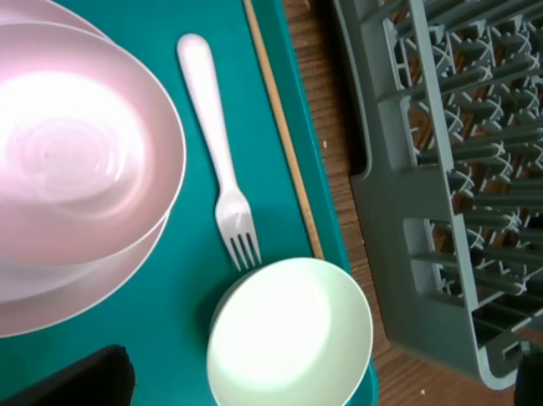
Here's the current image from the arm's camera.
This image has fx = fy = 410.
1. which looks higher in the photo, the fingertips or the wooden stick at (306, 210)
The wooden stick at (306, 210)
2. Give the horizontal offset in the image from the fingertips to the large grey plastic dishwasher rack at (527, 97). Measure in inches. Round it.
8 inches to the right
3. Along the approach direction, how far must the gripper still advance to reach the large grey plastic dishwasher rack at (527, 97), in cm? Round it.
Roughly 32 centimeters
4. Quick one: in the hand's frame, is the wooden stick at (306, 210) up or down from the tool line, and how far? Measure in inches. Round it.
2 inches down
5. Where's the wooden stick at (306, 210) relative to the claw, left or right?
Left
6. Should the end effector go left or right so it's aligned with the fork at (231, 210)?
Left
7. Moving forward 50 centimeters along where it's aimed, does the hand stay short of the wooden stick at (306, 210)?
No
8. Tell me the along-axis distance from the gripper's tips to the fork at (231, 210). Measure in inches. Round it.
Roughly 7 inches
